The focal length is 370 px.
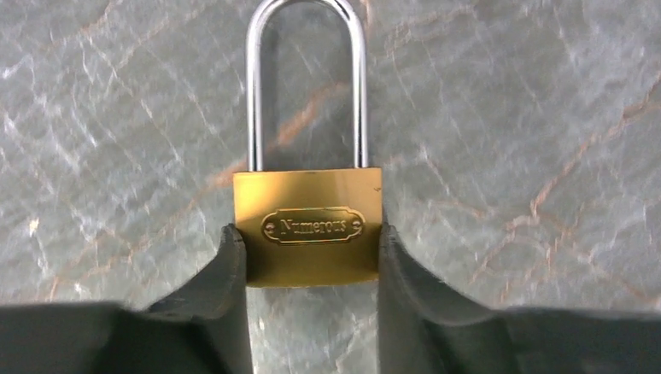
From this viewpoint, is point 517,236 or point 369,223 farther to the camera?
point 517,236

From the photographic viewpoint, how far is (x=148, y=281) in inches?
6.18

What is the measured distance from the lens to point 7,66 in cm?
15.1

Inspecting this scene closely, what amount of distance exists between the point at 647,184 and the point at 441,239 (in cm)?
9.0

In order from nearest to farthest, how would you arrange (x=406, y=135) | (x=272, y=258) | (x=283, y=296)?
(x=283, y=296) → (x=272, y=258) → (x=406, y=135)

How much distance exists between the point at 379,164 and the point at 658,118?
0.390 ft

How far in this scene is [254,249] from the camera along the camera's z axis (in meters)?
0.14

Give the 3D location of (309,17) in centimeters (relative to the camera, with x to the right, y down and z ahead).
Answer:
(-0.9, -7.0, 15.2)

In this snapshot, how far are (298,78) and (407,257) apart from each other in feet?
0.28

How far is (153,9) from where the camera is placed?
0.495 feet

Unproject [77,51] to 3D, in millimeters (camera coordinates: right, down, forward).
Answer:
(-105, -56, 151)

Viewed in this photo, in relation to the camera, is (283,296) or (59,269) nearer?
(283,296)

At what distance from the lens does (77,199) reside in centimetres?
15.5

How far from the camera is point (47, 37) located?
0.495 feet

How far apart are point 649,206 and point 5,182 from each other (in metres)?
0.28

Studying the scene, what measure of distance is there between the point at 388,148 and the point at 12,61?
161 millimetres

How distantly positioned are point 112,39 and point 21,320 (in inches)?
5.98

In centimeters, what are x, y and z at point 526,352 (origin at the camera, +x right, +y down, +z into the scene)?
(1.7, 1.4, 3.2)

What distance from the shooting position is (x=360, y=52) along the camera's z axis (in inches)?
5.90

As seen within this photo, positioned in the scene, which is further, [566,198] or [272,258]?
[566,198]

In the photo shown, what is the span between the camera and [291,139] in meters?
0.15

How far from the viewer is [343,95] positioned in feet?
0.50

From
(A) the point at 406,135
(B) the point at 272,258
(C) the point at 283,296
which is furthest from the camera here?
(A) the point at 406,135
